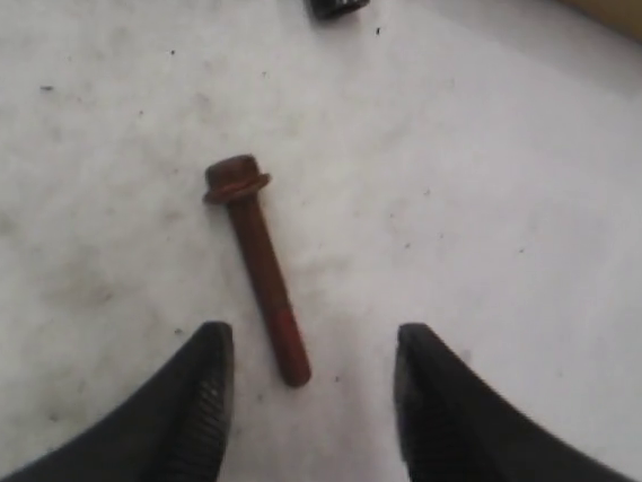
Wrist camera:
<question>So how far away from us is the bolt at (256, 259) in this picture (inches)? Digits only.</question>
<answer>6.6</answer>
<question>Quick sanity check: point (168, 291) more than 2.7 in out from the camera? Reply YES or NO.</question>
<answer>YES</answer>
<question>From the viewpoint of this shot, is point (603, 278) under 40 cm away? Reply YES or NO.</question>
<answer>YES</answer>
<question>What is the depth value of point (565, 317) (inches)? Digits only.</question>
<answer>8.9</answer>
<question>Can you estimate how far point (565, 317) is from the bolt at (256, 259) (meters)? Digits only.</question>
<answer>0.135</answer>
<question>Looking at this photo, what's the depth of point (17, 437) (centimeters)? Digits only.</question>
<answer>15.6</answer>
